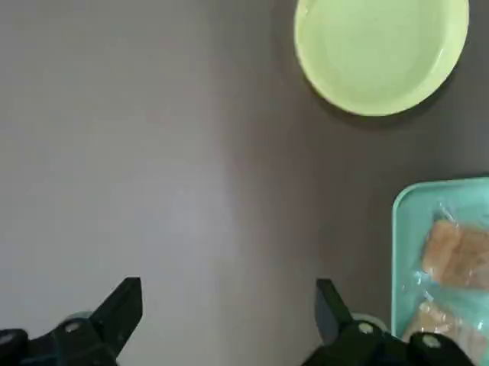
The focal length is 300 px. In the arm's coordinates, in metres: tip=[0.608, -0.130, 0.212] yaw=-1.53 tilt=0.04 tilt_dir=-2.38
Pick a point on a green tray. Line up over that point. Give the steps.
Green tray: pixel (464, 197)
Going straight down, the gripper lands at: (237, 201)
Gap right in the picture ≈ 0.285 m
Gap up in the picture ≈ 0.002 m
Picture right, in the arm's axes = (cos(yaw), sin(yaw)) = (cos(-1.53), sin(-1.53)) = (0.041, -0.999)
Picture up, in the arm's axes = (-sin(yaw), cos(yaw)) = (0.999, 0.041)
Move = gap right * picture right + gap up * picture up = 0.285 * (0.041, -0.999) + 0.002 * (0.999, 0.041) = (0.014, -0.285) m
Target = tip + move = (0.608, -0.130) + (0.014, -0.285) = (0.622, -0.415) m
Length of the move = sqrt(0.014^2 + (-0.285)^2) = 0.285 m
Lined up already (within 0.02 m)? 0.285 >= 0.02, so no
